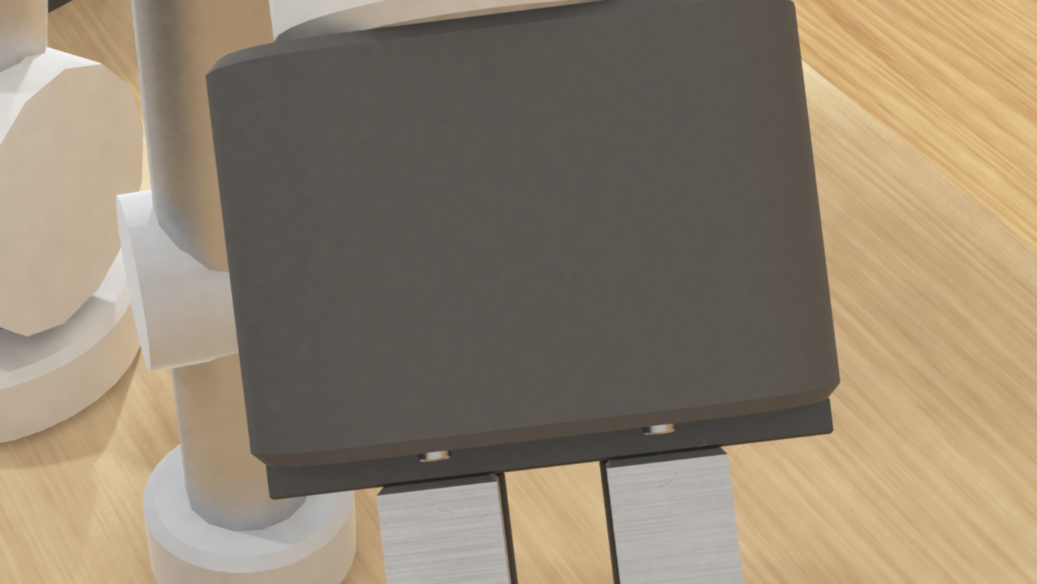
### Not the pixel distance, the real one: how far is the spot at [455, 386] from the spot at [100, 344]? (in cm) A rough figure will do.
About 50 centimetres

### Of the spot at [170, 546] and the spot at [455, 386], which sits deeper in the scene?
The spot at [170, 546]

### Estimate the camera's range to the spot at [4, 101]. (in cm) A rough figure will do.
About 68 centimetres

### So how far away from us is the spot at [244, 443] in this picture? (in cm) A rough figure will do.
About 64 centimetres

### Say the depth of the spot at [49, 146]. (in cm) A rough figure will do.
About 70 centimetres

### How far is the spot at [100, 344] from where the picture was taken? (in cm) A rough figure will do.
About 75 centimetres

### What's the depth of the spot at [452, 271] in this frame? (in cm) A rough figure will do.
About 28 centimetres

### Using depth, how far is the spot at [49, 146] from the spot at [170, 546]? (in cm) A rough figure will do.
About 16 centimetres

